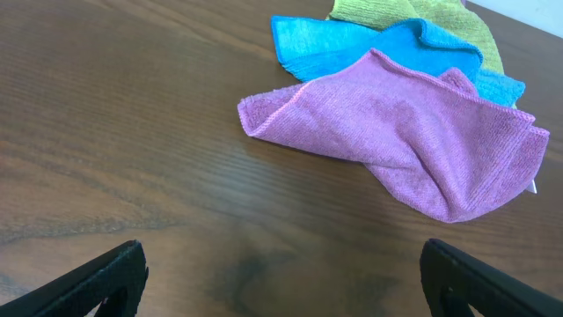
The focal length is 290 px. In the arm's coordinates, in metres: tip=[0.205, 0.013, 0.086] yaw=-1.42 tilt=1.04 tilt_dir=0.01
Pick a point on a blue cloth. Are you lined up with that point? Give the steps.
Blue cloth: at (319, 45)
Where the gripper would land if lowered straight down: (240, 300)
Gap right in the image ≈ 0.064 m
Gap up in the image ≈ 0.253 m
Image right, in the arm's axes = (cos(yaw), sin(yaw)) = (cos(-1.42), sin(-1.42)) = (0.150, -0.989)
Image up, in the arm's axes = (-sin(yaw), cos(yaw)) = (0.989, 0.150)
Move = gap right × image right + gap up × image up = 0.064 × (0.150, -0.989) + 0.253 × (0.989, 0.150) = (0.260, -0.025) m
Goal = tip + move = (0.205, 0.013) + (0.260, -0.025) = (0.465, -0.012) m
Length of the move = √(0.260² + (-0.025)²) = 0.261 m
Lined up (within 0.02 m)? 0.261 ≥ 0.02, so no
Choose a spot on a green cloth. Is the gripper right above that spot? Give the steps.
Green cloth: at (449, 14)
Where the gripper would land if lowered straight down: (240, 300)
Gap right in the image ≈ 0.218 m
Gap up in the image ≈ 0.312 m
Image right, in the arm's axes = (cos(yaw), sin(yaw)) = (cos(-1.42), sin(-1.42)) = (0.150, -0.989)
Image up, in the arm's axes = (-sin(yaw), cos(yaw)) = (0.989, 0.150)
Move = gap right × image right + gap up × image up = 0.218 × (0.150, -0.989) + 0.312 × (0.989, 0.150) = (0.341, -0.169) m
Goal = tip + move = (0.205, 0.013) + (0.341, -0.169) = (0.546, -0.156) m
Length of the move = √(0.341² + (-0.169)²) = 0.381 m
Lined up (within 0.02 m)? 0.381 ≥ 0.02, so no
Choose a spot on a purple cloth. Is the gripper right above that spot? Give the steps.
Purple cloth: at (450, 149)
Where the gripper would land if lowered straight down: (240, 300)
Gap right in the image ≈ 0.161 m
Gap up in the image ≈ 0.115 m
Image right, in the arm's axes = (cos(yaw), sin(yaw)) = (cos(-1.42), sin(-1.42)) = (0.150, -0.989)
Image up, in the arm's axes = (-sin(yaw), cos(yaw)) = (0.989, 0.150)
Move = gap right × image right + gap up × image up = 0.161 × (0.150, -0.989) + 0.115 × (0.989, 0.150) = (0.138, -0.142) m
Goal = tip + move = (0.205, 0.013) + (0.138, -0.142) = (0.343, -0.129) m
Length of the move = √(0.138² + (-0.142)²) = 0.198 m
Lined up (within 0.02 m)? 0.198 ≥ 0.02, so no
